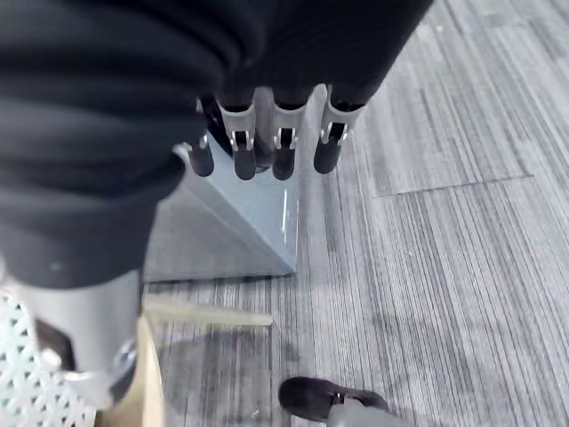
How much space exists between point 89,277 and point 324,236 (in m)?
0.531

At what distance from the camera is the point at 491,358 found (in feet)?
1.371

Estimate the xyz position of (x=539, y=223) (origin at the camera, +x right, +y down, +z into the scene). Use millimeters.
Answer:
(447, -10, 473)

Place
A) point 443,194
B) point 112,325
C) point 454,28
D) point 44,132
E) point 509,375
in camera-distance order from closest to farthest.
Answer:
point 44,132, point 112,325, point 509,375, point 443,194, point 454,28

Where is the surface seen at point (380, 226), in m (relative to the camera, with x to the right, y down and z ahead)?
(0.202, -0.006, 0.549)

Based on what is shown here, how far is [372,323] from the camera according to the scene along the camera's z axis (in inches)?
19.20

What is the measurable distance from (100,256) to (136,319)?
0.027m

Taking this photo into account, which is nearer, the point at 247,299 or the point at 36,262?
the point at 36,262

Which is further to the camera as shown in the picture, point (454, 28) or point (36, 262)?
point (454, 28)

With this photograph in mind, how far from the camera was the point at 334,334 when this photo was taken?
0.500 meters

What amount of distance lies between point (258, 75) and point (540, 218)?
609mm

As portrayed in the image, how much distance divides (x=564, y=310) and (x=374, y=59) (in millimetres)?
557

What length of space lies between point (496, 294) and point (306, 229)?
0.345m

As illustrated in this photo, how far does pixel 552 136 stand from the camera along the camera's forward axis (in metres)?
0.523

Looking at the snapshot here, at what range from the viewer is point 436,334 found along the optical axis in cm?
45.1

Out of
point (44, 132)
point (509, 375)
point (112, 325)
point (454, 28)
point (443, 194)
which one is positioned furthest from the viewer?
point (454, 28)

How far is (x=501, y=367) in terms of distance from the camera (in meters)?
0.410

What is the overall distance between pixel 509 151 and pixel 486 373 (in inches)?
16.05

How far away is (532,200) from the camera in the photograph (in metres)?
0.489

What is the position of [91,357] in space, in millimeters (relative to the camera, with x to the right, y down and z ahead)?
(-51, 35, 76)

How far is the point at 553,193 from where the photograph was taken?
1.589 ft

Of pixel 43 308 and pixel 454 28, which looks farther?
pixel 454 28

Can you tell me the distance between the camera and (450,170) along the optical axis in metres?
0.552
